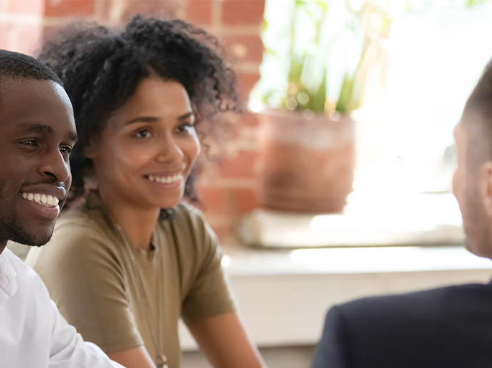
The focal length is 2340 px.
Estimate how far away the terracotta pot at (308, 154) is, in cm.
512.8
